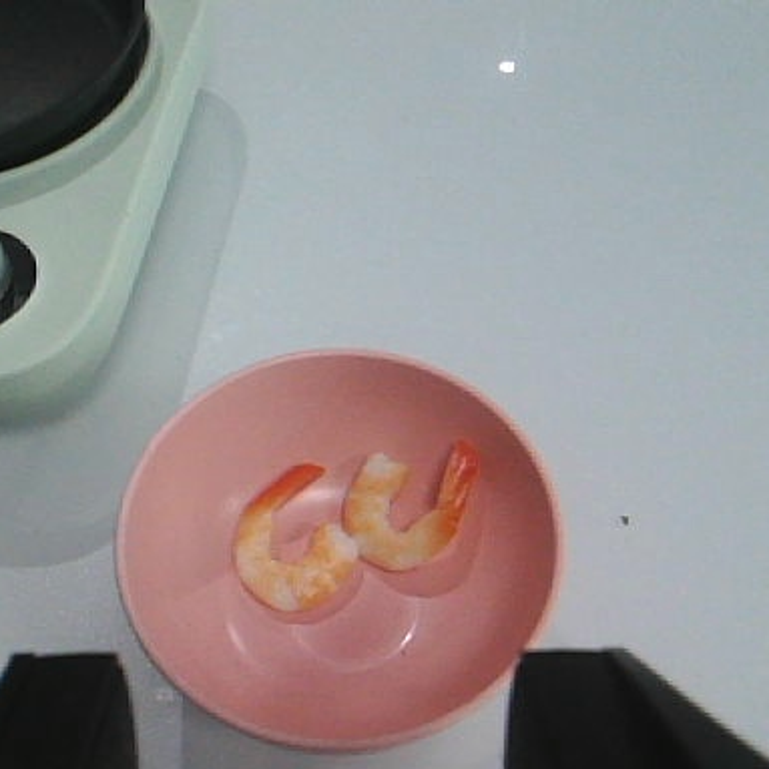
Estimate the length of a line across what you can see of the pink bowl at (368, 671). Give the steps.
Real span ≈ 13.3 cm
Opposite edges: (117, 551), (559, 551)
Span in the image = 559 - 117 = 442 px
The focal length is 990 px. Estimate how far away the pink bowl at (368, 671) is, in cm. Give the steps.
Depth = focal length · real span / span in the image = 990 · 13.3 / 442 = 29.8 cm
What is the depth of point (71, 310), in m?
0.347
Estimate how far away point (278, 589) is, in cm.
33.8
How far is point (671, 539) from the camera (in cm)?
35.5
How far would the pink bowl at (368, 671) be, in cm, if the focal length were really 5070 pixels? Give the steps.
Depth = focal length · real span / span in the image = 5070 · 13.3 / 442 = 152.6 cm
